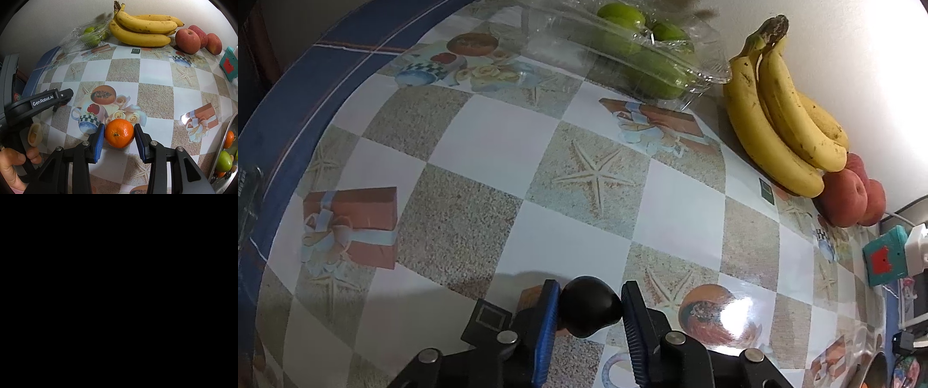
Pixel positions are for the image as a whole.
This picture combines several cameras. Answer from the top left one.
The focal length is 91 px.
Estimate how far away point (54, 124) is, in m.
0.18
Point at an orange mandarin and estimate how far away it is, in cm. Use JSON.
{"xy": [119, 133], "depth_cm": 10.2}
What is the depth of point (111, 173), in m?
0.12
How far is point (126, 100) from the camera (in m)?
0.16
